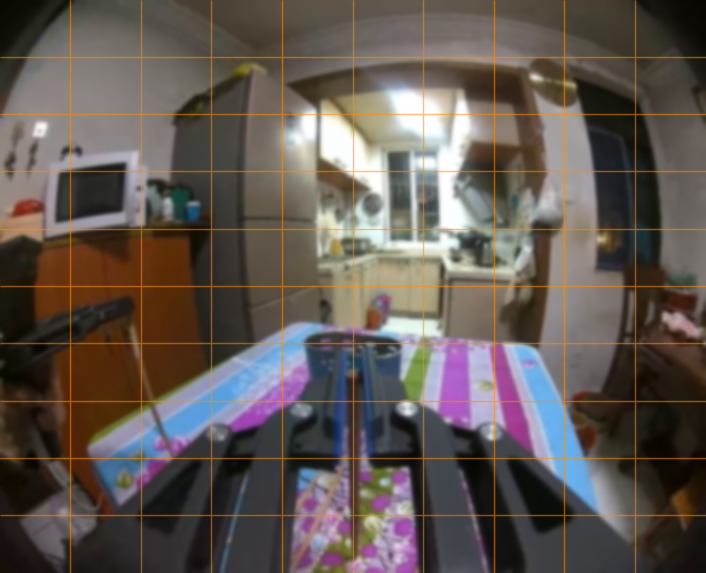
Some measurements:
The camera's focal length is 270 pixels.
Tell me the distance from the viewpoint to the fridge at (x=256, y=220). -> That's 101.7 cm.
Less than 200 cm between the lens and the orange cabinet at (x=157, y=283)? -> Yes
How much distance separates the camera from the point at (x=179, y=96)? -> About 100.8 cm.
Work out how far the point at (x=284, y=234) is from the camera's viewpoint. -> Somewhere near 119.9 cm.
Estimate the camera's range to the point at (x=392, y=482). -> Somewhere near 28.9 cm.
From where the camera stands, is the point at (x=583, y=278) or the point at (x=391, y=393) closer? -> The point at (x=391, y=393).
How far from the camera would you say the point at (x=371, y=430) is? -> Depth: 7.6 cm.
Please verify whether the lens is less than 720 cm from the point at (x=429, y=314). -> Yes
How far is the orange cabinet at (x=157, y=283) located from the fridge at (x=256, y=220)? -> 47.5 cm or so.
